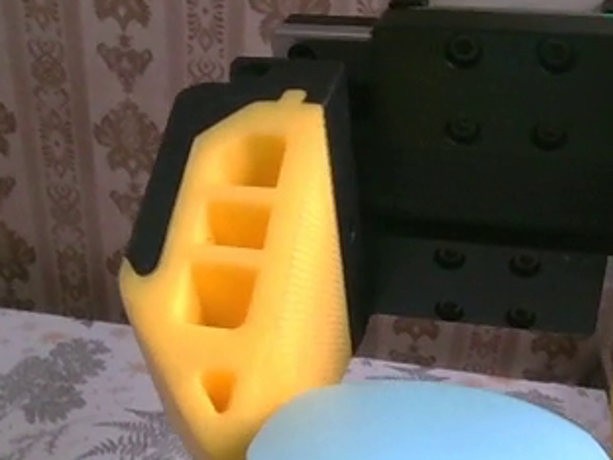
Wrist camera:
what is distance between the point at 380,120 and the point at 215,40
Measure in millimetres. 564 millimetres
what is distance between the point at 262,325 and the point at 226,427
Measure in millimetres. 15 millimetres
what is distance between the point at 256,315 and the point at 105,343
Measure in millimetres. 640 millimetres
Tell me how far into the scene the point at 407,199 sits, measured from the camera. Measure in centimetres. 15.6 centimetres
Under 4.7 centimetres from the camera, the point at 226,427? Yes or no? No
